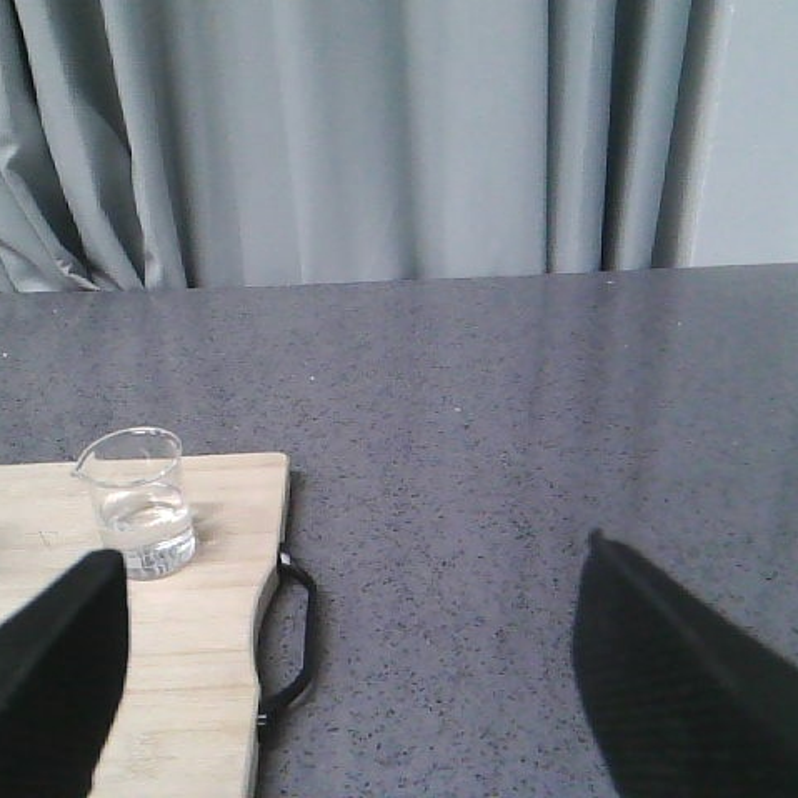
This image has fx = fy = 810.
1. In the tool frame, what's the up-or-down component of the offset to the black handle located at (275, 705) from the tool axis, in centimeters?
down by 17.8
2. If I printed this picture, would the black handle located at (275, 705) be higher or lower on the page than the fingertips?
lower
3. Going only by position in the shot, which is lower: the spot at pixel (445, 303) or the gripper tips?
the gripper tips
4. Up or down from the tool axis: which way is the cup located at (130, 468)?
down
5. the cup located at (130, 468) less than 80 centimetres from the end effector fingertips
yes
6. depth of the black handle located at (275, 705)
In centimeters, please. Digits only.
34.5
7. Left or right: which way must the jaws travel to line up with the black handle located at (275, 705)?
left
